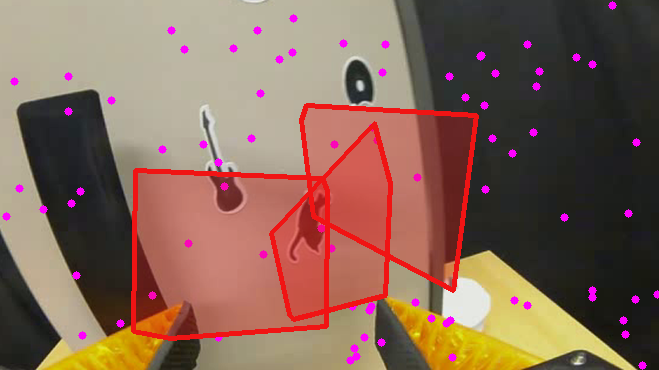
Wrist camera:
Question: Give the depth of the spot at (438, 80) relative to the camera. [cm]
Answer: about 88.2 cm

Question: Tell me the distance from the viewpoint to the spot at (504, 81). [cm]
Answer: about 89.5 cm

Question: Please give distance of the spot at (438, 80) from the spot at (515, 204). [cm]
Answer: about 46.7 cm

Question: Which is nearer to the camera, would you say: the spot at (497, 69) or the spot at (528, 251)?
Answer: the spot at (497, 69)

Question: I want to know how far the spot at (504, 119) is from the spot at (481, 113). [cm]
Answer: about 7.7 cm

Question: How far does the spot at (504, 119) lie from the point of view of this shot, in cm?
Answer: about 92.6 cm

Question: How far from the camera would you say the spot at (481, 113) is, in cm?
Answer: about 91.7 cm

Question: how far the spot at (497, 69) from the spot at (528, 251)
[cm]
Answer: about 62.9 cm

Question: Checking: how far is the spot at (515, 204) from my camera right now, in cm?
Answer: about 100.6 cm

